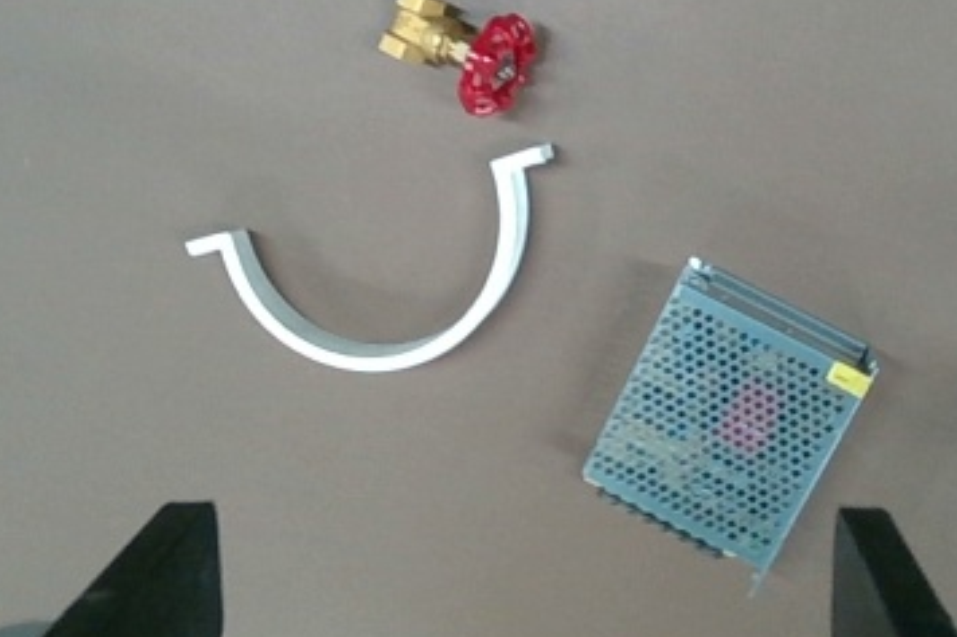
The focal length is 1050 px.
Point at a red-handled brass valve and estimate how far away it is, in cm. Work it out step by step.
Position in the image: (431, 36)
Edge pixels: (393, 23), (525, 77)
Span in pixels = sqrt((525 - 393)**2 + (77 - 23)**2) = 143 px
Real span ~ 7.1 cm
Distance from the camera = focal length * real span / span in pixels = 1050 * 7.1 / 143 = 52.1 cm
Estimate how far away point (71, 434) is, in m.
0.594
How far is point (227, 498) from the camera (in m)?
0.582
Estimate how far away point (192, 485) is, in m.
0.585
